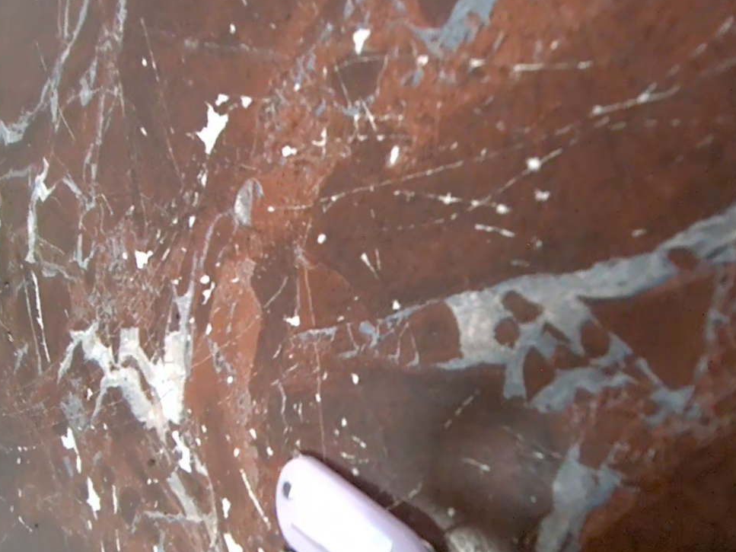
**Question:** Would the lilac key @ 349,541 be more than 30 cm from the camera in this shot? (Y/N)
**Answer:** N

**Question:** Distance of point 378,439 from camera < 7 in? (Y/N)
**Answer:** Y

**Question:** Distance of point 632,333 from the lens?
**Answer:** 8.1 cm

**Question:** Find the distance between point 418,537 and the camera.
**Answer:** 10.8 cm

